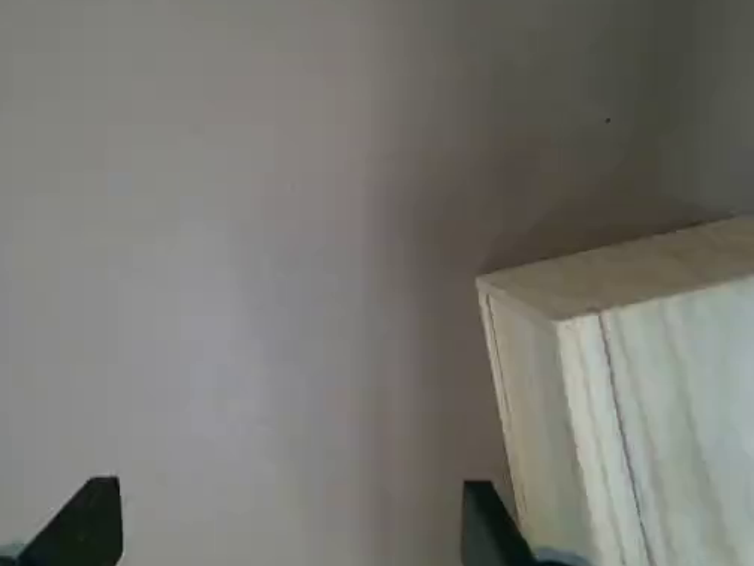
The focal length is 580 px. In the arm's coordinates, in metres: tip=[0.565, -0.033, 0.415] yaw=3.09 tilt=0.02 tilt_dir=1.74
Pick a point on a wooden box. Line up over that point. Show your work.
Wooden box: at (647, 355)
Spot straight below the gripper: (323, 291)
Error right in the picture ≈ 0.205 m
Error up in the picture ≈ -0.013 m
Picture right, in the arm's axes = (cos(yaw), sin(yaw)) = (cos(3.09), sin(3.09)) = (-0.999, 0.052)
Picture up, in the arm's axes = (-sin(yaw), cos(yaw)) = (-0.052, -0.999)
Move = error right × picture right + error up × picture up = 0.205 × (-0.999, 0.052) + (-0.013) × (-0.052, -0.999) = (-0.204, 0.024) m
Goal = tip + move = (0.565, -0.033) + (-0.204, 0.024) = (0.361, -0.009) m
Distance to move = √((-0.204)² + 0.024²) = 0.205 m
Lined up already (within 0.02 m)? 0.205 ≥ 0.02, so no
